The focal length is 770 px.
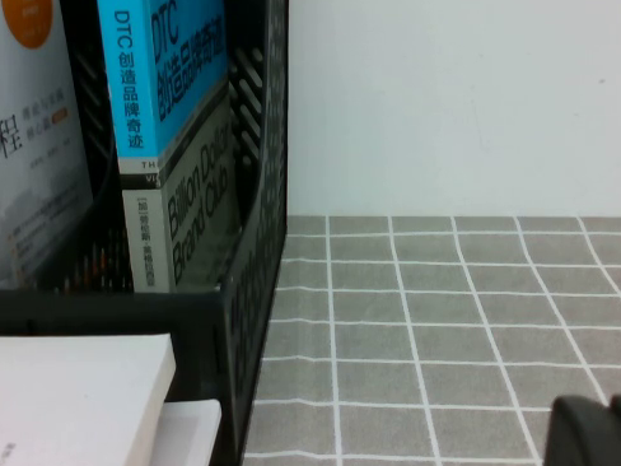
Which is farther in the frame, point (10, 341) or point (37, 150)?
point (37, 150)

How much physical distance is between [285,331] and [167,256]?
112 mm

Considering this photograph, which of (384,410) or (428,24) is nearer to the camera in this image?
(384,410)

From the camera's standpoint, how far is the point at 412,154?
0.59 meters

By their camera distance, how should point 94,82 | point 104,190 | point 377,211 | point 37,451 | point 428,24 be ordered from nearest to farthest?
point 37,451, point 104,190, point 94,82, point 428,24, point 377,211

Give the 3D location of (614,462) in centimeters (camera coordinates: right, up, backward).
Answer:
(3.6, -2.8, -9.3)

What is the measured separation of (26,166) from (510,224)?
1.180 ft

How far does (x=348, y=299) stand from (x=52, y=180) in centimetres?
19.6

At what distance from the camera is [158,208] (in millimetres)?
374

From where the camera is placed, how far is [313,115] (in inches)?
22.46

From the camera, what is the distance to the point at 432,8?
53.5 centimetres

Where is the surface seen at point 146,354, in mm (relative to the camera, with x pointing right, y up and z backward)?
(-68, -51, -321)

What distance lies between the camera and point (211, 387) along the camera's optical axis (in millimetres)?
336

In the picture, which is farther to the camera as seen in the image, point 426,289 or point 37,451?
point 426,289

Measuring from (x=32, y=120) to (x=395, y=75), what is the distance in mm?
258

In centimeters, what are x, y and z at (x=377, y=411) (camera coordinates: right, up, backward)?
(3.5, -9.4, -40.6)

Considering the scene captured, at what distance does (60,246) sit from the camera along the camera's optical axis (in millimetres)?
355

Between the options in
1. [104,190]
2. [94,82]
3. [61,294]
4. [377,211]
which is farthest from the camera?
[377,211]

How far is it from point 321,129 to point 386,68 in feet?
0.21

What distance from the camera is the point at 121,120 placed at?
13.71 inches

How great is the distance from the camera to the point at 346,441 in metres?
0.39

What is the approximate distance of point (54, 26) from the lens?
44.2cm

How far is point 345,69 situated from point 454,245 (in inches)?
5.90
